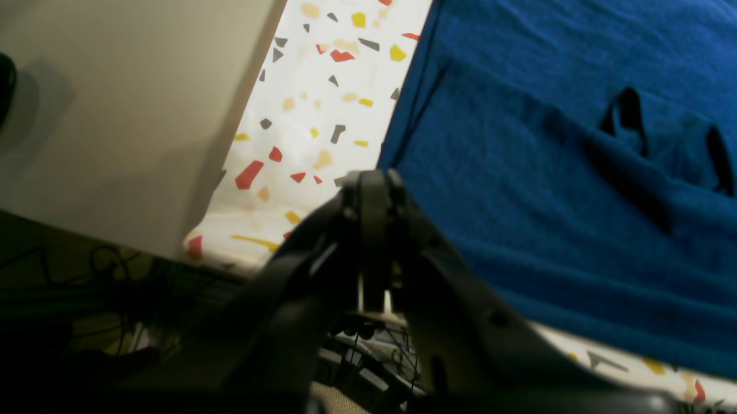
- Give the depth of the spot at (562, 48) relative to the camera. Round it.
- It's about 25 centimetres away.
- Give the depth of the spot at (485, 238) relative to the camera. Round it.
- It's about 22 centimetres away.
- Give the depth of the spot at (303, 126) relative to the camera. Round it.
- It's about 22 centimetres away.
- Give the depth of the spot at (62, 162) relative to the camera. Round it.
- It's about 22 centimetres away.
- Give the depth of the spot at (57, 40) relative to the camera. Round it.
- It's about 23 centimetres away.
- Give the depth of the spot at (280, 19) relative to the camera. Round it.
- It's about 23 centimetres away.
